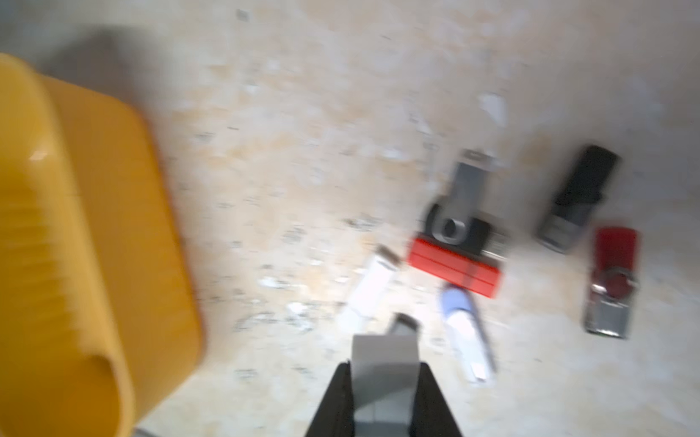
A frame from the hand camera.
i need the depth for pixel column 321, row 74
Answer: 18.5 centimetres
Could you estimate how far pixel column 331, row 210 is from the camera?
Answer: 19.3 centimetres
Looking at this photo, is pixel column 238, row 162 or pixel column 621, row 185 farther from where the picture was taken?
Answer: pixel column 238, row 162
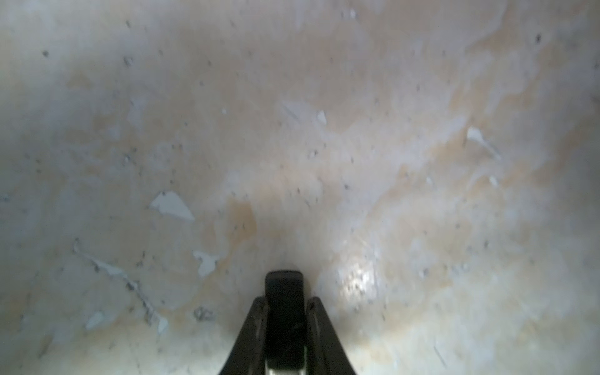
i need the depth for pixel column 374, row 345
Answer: 9.8 centimetres
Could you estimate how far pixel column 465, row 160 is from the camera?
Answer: 9.5 centimetres
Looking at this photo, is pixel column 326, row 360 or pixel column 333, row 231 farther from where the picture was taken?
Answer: pixel column 333, row 231
